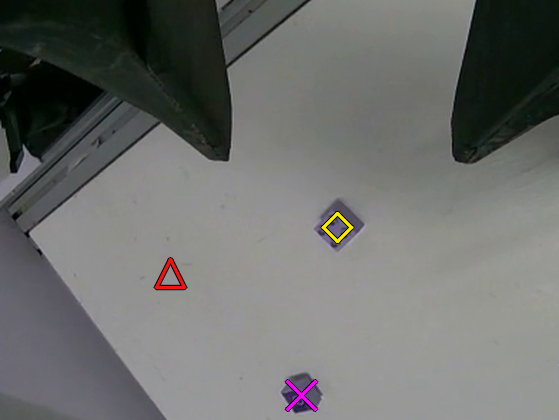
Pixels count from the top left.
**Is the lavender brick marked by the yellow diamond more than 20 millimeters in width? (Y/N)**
Y

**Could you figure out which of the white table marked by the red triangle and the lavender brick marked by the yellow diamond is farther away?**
white table

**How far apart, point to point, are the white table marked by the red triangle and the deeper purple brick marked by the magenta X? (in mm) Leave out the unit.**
209

